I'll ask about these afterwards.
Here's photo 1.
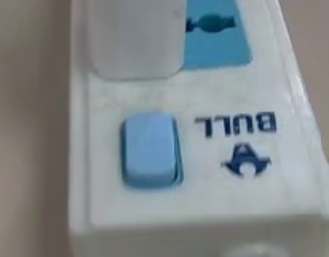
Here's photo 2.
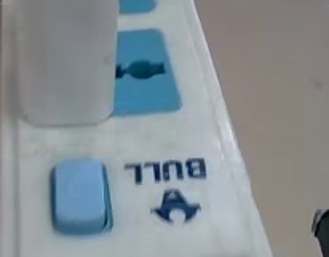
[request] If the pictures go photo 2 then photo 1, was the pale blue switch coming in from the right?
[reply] no
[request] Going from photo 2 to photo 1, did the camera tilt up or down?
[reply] down
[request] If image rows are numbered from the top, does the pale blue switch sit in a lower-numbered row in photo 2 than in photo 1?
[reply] no
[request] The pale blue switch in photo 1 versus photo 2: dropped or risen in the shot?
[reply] risen
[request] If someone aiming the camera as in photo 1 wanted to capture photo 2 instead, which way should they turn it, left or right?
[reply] right
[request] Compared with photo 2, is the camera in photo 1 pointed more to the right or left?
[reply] left
